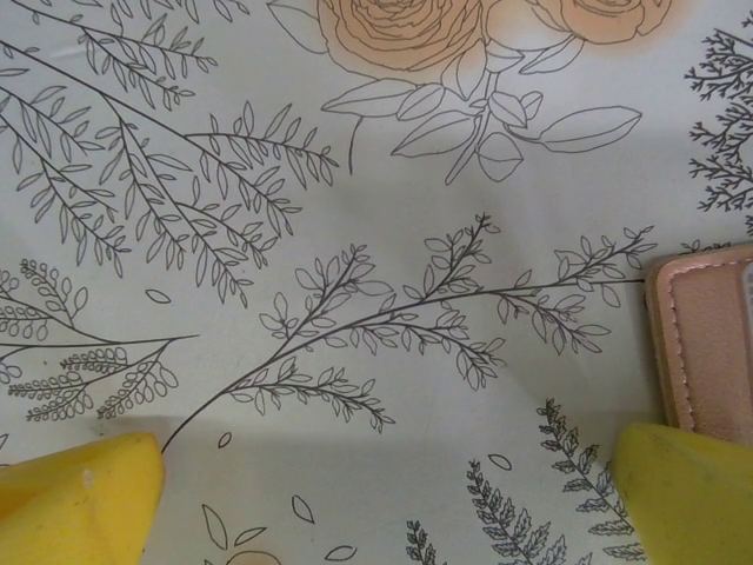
Please say distance from gripper finger tip until the wallet at (x=699, y=294). [centimeters] Tell me briefly. 6.8 centimeters, roughly.
